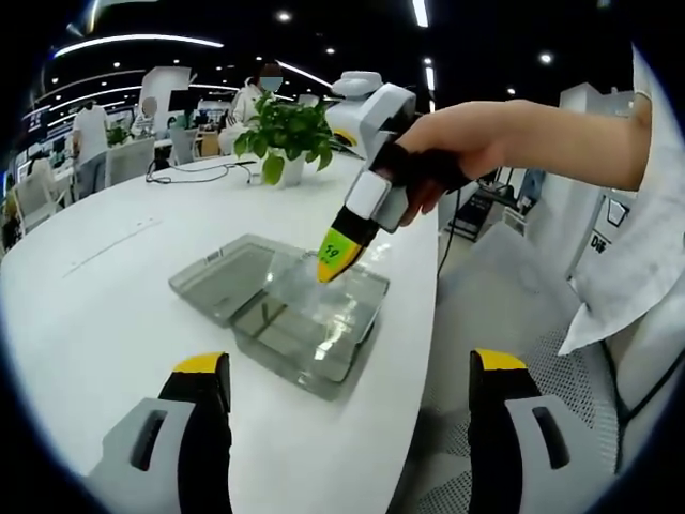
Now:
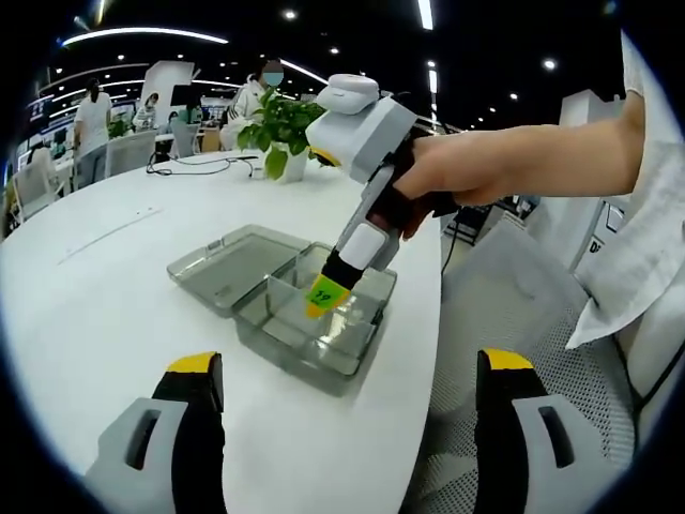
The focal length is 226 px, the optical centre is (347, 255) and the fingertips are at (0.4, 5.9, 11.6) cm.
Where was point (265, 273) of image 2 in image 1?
[263, 282]
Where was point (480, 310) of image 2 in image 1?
[474, 312]
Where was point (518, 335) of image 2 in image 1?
[511, 339]
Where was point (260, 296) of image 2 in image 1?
[257, 305]
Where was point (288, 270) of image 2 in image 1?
[284, 279]
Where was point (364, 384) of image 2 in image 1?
[356, 390]
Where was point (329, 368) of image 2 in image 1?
[320, 376]
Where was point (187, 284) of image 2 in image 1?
[188, 296]
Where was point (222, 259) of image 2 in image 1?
[220, 270]
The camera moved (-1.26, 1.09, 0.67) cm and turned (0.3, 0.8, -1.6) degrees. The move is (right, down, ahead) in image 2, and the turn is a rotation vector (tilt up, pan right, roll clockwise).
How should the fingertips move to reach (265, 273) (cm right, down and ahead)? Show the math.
In image 1: (263, 282)
Lens distortion: small
With the camera's turn undone = (263, 282) rotated by (-0.3, -0.8, 1.6) degrees = (259, 281)
Shift in y = 281 - 273 = 8 px, too small to triangulate
Depth by eye ~ 24.9 cm
Right of the camera ~ -9.4 cm
Down from the camera ~ 2.0 cm
Offset = (right, down, depth) - fingertips = (-9.4, 2.0, 24.9) - (0.4, 5.9, 11.6) = (-9.8, -3.9, 13.3) cm
Between the fingers? no
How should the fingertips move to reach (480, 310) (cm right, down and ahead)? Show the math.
In image 1: (474, 312)
Lens distortion: too large to triangulate
Depth by eye ~ 26.2 cm
Right of the camera ~ 17.9 cm
Down from the camera ~ 7.3 cm
Offset = (right, down, depth) - fingertips = (17.9, 7.3, 26.2) - (0.4, 5.9, 11.6) = (17.5, 1.4, 14.6) cm
Between the fingers? no
